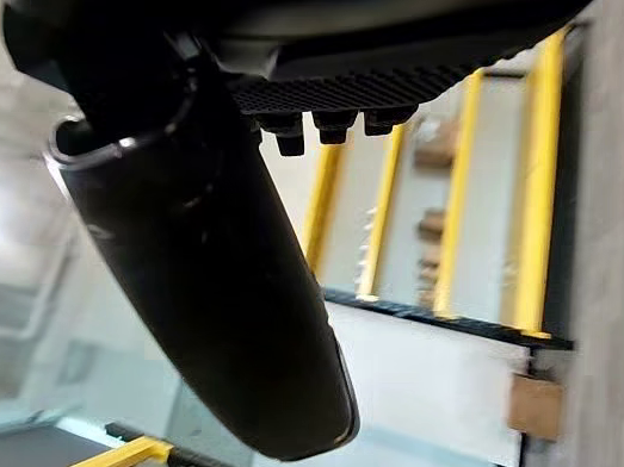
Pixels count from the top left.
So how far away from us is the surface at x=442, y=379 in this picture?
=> Looks like 74 inches.
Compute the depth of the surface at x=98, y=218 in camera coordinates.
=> Roughly 2 inches from the viewpoint.
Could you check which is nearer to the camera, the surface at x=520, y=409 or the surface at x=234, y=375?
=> That would be the surface at x=234, y=375.
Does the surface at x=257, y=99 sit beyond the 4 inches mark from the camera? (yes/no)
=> no
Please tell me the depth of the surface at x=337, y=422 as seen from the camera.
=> Depth: 3 inches.
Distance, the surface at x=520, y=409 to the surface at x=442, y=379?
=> Somewhere around 16 inches.
